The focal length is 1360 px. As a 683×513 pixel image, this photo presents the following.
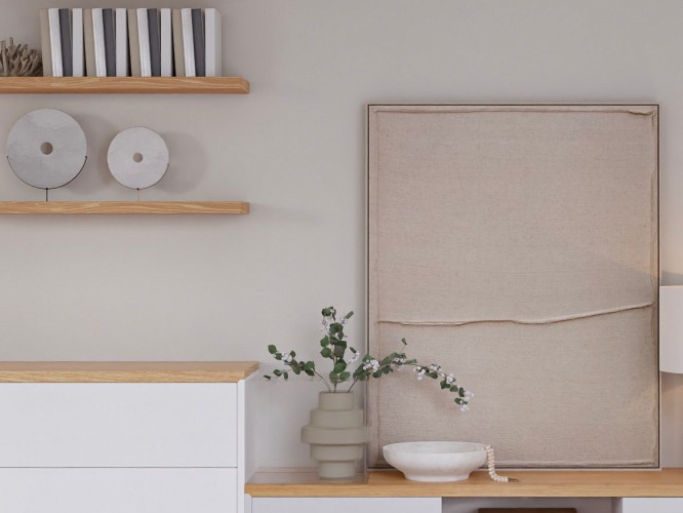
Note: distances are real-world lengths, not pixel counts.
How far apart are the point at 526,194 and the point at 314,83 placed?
71cm

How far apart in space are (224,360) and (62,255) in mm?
579

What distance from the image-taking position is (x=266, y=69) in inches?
161

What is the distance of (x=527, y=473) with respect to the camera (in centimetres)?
389

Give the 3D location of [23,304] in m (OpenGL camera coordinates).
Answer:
(-0.94, -0.14, -4.15)

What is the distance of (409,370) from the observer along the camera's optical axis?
13.2 feet

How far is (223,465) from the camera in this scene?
3.71 m

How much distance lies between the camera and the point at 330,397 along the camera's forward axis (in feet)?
12.6

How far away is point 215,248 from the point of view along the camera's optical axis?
4111 mm

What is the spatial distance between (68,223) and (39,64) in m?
0.48

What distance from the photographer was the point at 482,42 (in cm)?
402

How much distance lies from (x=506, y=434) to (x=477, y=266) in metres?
0.50

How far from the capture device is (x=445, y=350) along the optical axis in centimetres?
400

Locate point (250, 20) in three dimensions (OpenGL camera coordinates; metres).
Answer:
(-0.27, 0.70, -4.08)

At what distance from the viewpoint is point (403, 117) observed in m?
4.00

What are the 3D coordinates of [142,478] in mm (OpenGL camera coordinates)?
(-530, -593, -3716)

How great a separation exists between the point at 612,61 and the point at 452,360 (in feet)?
3.30

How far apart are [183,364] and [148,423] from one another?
0.29 m
